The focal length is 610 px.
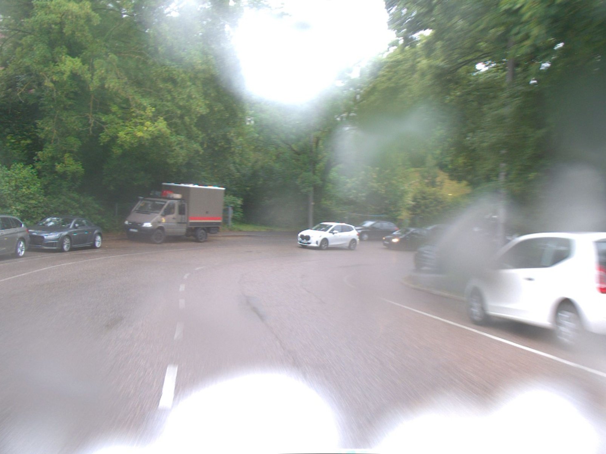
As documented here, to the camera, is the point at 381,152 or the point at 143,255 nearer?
the point at 143,255

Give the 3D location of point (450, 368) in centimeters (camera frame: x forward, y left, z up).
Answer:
(663, -161, -148)

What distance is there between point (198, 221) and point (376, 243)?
45.5 feet

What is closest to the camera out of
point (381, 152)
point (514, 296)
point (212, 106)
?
point (514, 296)

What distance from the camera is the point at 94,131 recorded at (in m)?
34.7

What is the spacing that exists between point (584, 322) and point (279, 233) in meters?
36.8

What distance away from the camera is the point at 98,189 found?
3572 cm

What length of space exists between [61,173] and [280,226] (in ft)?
65.4

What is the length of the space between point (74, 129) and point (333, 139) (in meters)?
18.8

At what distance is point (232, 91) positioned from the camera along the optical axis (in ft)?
123

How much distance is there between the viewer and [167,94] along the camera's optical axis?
104 feet

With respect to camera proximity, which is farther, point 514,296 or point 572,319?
point 514,296

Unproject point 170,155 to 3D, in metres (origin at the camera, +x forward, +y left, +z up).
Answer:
(32.25, 6.93, 3.55)

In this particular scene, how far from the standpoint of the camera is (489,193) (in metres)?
18.6

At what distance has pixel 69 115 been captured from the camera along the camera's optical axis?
97.2ft

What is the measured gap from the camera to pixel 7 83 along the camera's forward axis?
36.7m

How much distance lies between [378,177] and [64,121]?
3095 cm

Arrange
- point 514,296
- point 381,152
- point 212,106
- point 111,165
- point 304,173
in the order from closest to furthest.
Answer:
point 514,296 < point 111,165 < point 212,106 < point 304,173 < point 381,152

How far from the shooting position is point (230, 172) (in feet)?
165

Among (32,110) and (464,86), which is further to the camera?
(32,110)

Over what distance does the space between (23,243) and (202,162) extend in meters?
25.2

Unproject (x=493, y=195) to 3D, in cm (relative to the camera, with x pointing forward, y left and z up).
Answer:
(1891, -595, 93)

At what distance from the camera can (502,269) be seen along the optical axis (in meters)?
9.32
